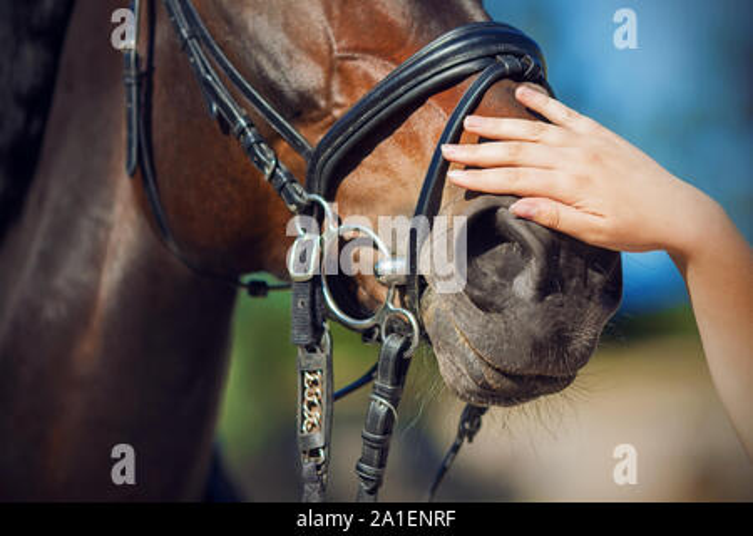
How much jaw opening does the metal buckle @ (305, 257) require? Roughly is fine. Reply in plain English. Looks like 2 centimeters.
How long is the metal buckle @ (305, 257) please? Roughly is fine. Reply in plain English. I'd say 3 centimeters.
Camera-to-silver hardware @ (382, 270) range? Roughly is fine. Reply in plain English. 60 centimeters.
